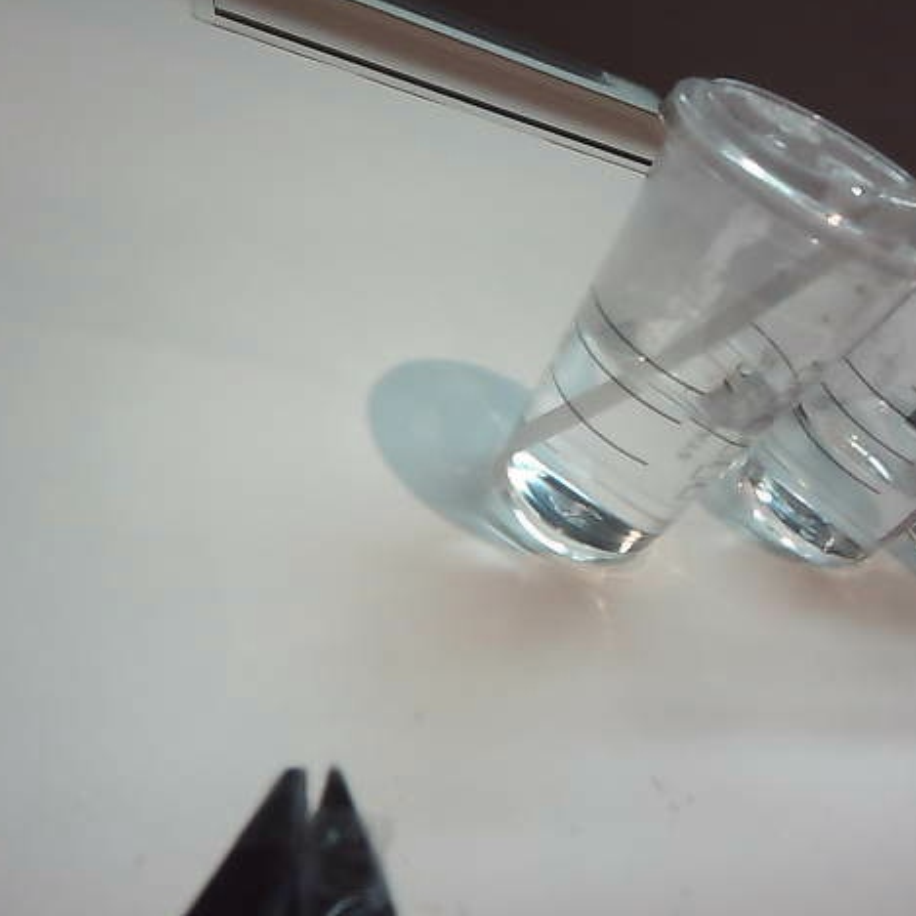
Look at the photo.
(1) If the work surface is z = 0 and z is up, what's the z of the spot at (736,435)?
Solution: ~7.4 centimetres
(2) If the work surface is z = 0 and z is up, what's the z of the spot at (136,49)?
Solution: ~0.0 centimetres
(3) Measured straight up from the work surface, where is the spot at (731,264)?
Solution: ~12.2 centimetres
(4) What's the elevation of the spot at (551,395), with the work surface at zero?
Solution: ~4.5 centimetres
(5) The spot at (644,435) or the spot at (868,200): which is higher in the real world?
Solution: the spot at (868,200)
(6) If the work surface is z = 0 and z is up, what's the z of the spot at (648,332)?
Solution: ~9.1 centimetres
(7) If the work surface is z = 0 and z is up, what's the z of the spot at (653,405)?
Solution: ~7.2 centimetres
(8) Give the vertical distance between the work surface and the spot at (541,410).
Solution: ~3.8 centimetres
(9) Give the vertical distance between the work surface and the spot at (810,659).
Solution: ~0.0 centimetres
